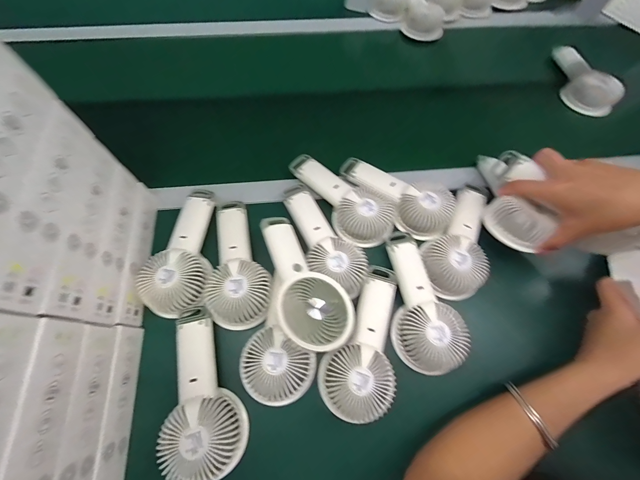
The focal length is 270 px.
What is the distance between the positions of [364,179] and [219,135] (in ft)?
1.649

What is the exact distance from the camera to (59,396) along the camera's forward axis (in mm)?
228

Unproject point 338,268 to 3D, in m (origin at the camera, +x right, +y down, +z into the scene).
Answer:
(0.025, 0.037, 0.348)

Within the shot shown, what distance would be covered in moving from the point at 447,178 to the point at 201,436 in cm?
49.0

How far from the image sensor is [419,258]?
370 millimetres

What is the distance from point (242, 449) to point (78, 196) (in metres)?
0.313

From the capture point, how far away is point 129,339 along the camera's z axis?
1.052 feet

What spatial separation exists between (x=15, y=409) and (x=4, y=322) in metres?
0.062

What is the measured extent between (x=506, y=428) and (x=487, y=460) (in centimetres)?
3.8

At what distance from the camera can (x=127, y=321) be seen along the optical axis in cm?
32.6

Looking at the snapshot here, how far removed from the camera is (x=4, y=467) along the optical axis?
18.5cm

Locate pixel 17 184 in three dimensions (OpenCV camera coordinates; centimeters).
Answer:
(-23.8, -4.4, 21.3)

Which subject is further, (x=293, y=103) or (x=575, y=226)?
(x=293, y=103)

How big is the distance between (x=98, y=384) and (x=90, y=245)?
0.459 ft

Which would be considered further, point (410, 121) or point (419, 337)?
point (410, 121)

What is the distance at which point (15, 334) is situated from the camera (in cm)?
20.4

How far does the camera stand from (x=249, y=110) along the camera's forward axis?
2.382 ft

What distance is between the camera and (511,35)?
2.005ft

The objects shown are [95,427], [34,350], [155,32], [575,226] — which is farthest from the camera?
[155,32]

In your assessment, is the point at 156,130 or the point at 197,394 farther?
the point at 156,130

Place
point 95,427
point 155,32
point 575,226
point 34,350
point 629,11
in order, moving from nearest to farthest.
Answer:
1. point 34,350
2. point 95,427
3. point 575,226
4. point 155,32
5. point 629,11

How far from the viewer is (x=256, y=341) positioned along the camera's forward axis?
0.314 m

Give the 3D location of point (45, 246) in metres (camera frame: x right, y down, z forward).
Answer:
(-0.235, 0.005, 0.233)
